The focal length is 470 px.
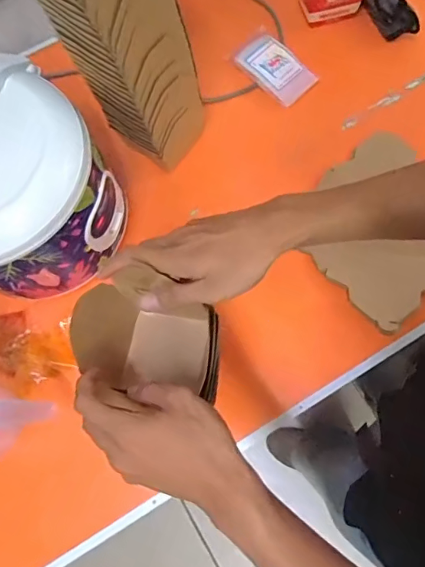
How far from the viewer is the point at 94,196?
58.1 centimetres

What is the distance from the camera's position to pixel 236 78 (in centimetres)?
76.9

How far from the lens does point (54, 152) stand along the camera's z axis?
53.1 centimetres

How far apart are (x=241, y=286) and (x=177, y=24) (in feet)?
1.086

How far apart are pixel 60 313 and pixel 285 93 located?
501mm

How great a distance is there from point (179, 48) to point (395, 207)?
0.345 m

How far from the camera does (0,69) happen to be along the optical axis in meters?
0.536

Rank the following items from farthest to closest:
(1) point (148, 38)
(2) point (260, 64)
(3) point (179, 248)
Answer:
(2) point (260, 64), (1) point (148, 38), (3) point (179, 248)

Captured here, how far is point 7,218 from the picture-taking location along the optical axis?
0.527 metres

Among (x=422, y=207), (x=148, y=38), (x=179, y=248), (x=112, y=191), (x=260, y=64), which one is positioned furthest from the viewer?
(x=260, y=64)

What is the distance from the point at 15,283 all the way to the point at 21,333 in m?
0.115

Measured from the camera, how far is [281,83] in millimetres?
757

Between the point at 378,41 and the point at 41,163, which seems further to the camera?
the point at 378,41

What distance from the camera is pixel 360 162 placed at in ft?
2.366

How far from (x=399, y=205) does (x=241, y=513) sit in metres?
0.276

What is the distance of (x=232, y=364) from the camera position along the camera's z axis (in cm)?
67.3

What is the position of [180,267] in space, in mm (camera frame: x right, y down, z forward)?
(-27, -15, 423)

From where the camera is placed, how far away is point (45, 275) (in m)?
0.622

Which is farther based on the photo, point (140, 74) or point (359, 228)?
point (140, 74)

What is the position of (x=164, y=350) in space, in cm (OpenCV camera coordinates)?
(-5.0, 7.2, 52.6)

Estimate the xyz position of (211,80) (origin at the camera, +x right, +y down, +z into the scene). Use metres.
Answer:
(0.000, -0.339, 0.766)

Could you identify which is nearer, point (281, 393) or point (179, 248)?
point (179, 248)

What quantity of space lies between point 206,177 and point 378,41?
15.39 inches
